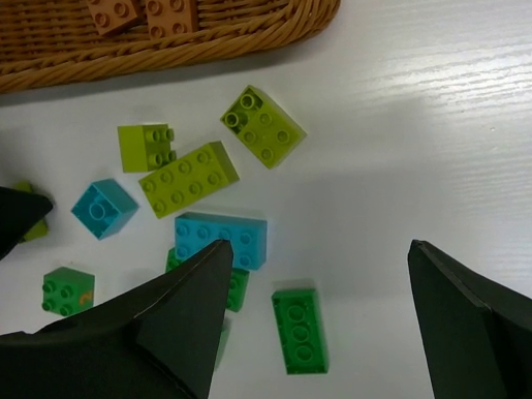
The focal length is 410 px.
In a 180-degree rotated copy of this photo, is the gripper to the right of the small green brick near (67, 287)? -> no
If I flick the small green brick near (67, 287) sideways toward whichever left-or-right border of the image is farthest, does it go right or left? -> right
